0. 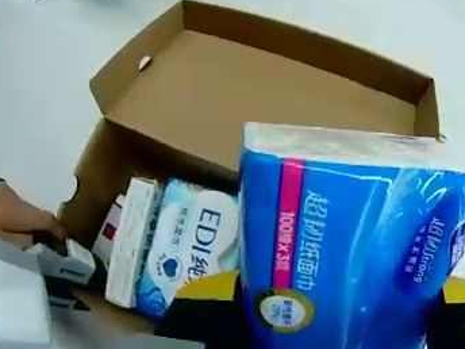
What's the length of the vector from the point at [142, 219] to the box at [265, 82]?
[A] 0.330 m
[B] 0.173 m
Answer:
B
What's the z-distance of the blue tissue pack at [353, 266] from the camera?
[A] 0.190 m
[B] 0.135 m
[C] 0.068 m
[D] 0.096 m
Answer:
C
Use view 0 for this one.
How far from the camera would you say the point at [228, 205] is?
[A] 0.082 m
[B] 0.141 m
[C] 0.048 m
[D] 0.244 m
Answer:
D
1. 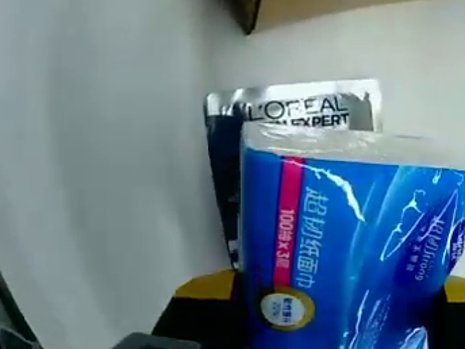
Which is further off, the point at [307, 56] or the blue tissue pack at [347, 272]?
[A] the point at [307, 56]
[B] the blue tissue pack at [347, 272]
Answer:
A
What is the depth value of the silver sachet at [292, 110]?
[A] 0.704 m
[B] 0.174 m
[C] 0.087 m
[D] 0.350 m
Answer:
B
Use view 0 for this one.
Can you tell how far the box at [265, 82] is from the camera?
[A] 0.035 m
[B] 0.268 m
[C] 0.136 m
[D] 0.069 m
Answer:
B
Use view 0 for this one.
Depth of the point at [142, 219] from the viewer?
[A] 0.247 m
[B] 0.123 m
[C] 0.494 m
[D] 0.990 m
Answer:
A
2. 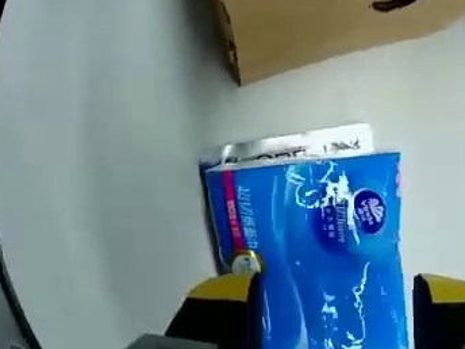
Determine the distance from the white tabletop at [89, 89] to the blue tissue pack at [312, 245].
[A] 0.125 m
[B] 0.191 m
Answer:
B
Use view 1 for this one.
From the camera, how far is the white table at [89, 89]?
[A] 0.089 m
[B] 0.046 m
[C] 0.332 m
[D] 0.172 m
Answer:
D
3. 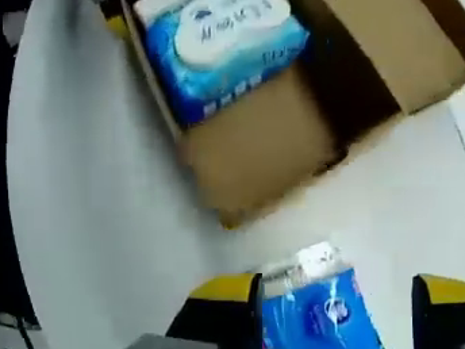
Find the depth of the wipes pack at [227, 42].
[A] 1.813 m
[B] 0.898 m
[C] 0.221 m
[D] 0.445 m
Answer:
C
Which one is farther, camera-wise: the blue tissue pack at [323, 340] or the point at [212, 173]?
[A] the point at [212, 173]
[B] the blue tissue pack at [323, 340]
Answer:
A
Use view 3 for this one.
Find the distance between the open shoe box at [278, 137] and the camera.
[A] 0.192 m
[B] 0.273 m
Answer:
B
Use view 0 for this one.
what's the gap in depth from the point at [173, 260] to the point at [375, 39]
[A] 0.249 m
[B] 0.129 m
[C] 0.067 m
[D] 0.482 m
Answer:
B
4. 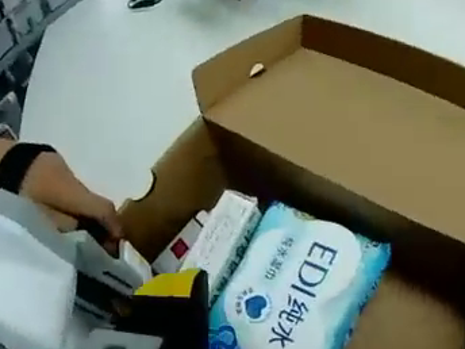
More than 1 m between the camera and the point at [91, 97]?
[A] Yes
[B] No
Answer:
B
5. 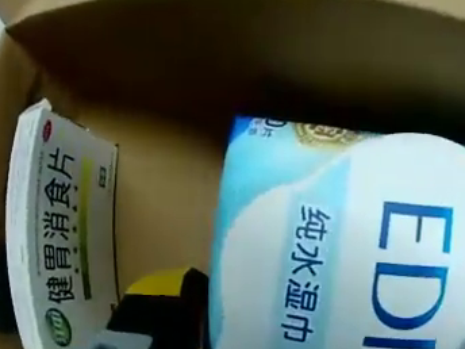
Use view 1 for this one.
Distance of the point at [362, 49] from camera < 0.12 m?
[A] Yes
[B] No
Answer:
B
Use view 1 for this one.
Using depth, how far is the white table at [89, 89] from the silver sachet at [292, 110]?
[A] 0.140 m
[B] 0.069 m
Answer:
A
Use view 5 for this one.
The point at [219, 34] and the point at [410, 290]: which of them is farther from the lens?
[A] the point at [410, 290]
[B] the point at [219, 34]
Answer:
B
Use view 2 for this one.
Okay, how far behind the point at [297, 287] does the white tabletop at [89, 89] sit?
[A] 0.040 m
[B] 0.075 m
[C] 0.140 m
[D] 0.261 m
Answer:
B
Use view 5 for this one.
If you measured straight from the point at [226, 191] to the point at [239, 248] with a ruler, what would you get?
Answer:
0.016 m
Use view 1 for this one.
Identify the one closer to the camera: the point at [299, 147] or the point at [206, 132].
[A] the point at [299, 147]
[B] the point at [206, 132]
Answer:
A
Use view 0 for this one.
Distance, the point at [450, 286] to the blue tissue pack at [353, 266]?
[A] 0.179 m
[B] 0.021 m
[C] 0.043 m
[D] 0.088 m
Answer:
C
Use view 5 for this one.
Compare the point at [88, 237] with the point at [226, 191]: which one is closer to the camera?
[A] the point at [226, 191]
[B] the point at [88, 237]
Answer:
A
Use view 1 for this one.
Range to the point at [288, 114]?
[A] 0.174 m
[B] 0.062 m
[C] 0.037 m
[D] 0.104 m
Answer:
A
